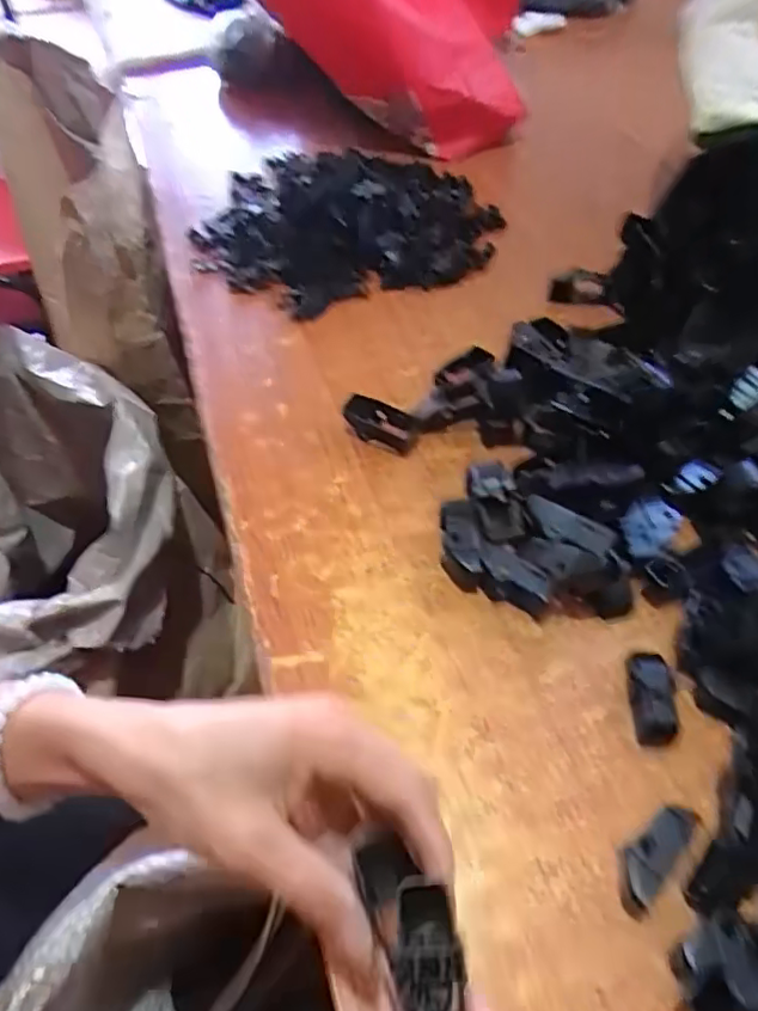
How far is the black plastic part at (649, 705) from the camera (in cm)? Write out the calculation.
Opposite edges: (646, 651), (658, 747)
Actual size: about 4.6 cm
Size in pixels = sqrt((658 - 646)^2 + (747 - 651)^2) = 97 px
Focal length: about 660 px
Distance = focal length * actual size / size in pixels = 660 * 4.6 / 97 = 31.3 cm
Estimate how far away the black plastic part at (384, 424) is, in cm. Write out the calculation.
Opposite edges: (341, 409), (417, 436)
Actual size: about 5.3 cm
Size in pixels = sqrt((417 - 341)^2 + (436 - 409)^2) = 81 px
Distance = focal length * actual size / size in pixels = 660 * 5.3 / 81 = 43.2 cm
